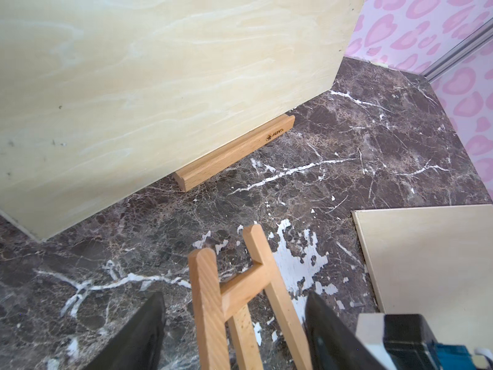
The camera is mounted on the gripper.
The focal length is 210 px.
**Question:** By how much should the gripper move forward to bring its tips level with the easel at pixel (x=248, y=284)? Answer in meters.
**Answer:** 0.046 m

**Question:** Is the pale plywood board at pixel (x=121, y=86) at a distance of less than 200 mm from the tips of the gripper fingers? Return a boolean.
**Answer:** true

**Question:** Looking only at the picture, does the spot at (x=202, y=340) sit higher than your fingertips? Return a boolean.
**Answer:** false

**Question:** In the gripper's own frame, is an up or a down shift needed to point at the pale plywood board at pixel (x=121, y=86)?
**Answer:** up

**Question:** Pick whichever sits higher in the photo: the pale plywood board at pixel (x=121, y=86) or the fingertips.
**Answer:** the pale plywood board at pixel (x=121, y=86)

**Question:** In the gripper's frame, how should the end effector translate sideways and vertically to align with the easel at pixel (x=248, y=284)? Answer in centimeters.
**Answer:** right by 1.0 cm and down by 4.7 cm

